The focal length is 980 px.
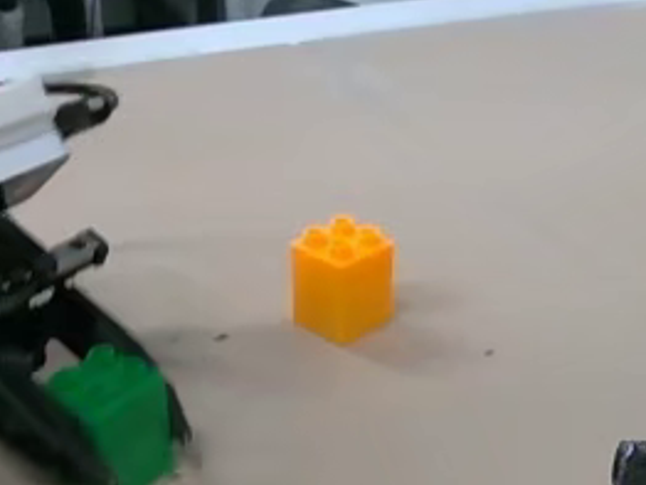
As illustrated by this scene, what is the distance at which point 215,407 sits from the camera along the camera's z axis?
34.9 centimetres

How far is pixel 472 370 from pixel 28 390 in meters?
0.17

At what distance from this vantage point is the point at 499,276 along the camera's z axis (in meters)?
0.45

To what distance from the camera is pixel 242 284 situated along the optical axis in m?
0.43

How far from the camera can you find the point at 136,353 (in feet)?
1.12

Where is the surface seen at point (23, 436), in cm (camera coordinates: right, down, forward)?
(-9.6, 6.2, 30.1)

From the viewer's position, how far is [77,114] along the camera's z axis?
0.32 metres

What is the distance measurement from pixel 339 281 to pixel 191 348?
6.4cm

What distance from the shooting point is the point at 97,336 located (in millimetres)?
343

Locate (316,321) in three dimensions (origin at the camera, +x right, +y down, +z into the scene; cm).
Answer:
(-0.3, 3.2, 39.6)

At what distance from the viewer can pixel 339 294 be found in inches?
15.13

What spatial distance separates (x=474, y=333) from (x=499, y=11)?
59.0 centimetres

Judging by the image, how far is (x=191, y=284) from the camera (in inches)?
17.11

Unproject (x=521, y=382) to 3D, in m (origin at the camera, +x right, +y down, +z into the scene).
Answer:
(0.072, 0.052, 0.367)

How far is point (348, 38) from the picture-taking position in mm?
863
